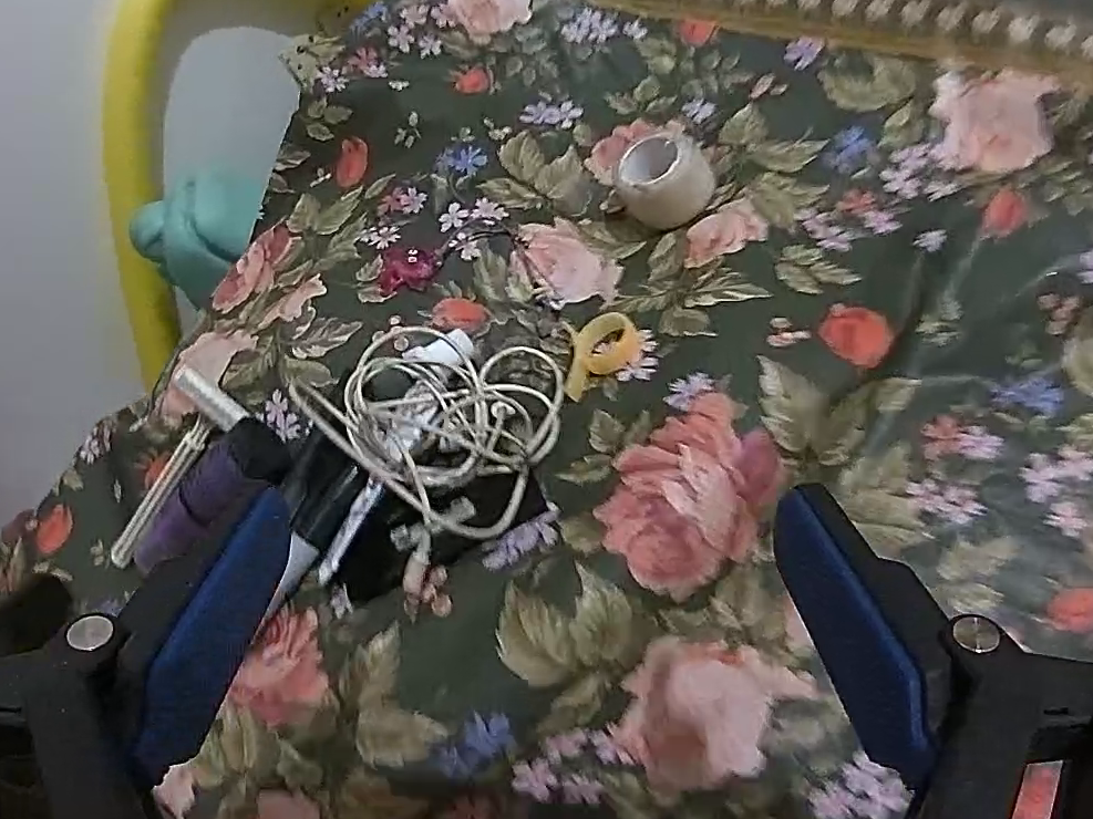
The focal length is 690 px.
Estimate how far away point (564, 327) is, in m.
0.265
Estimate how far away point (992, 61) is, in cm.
23.7
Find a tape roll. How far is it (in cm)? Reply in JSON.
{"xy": [666, 179], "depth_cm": 25.9}
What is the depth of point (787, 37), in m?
0.305
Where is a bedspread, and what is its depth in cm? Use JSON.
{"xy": [1043, 467], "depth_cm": 17.4}
